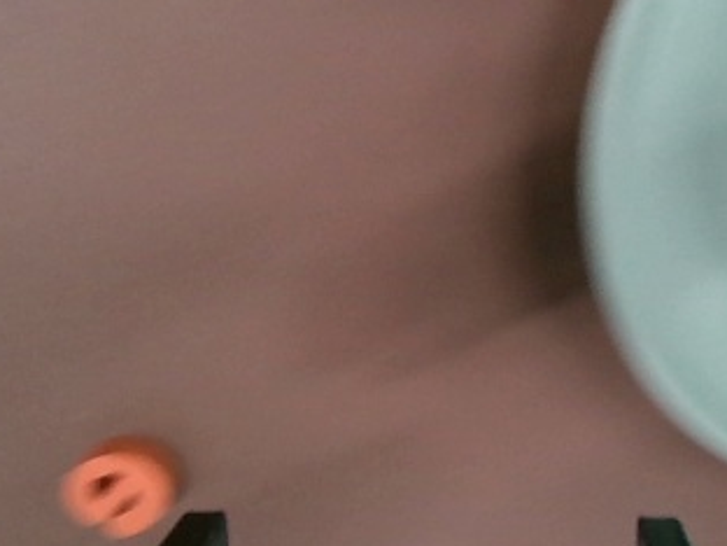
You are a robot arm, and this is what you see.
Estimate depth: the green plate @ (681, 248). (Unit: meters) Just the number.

0.214

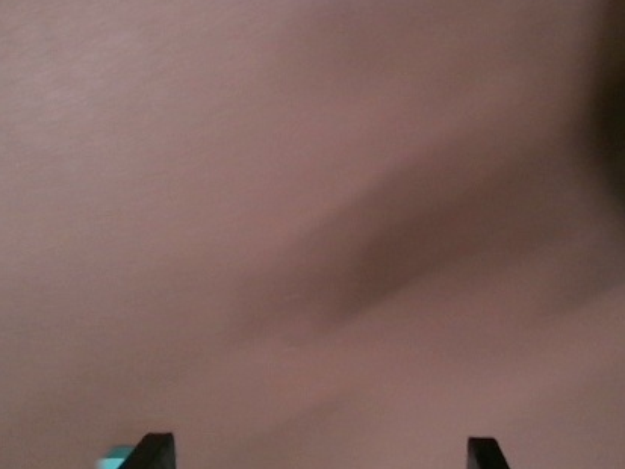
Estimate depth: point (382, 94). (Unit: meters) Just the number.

0.202

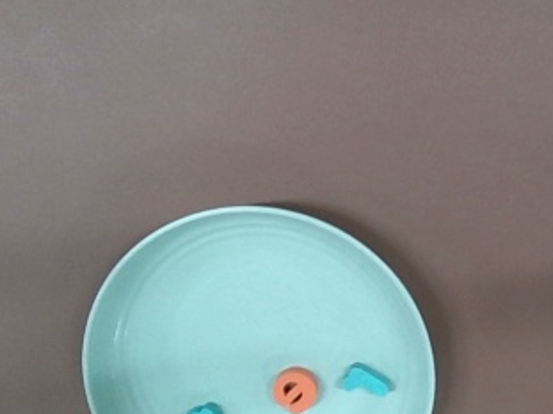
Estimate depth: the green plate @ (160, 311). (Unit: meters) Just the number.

0.407

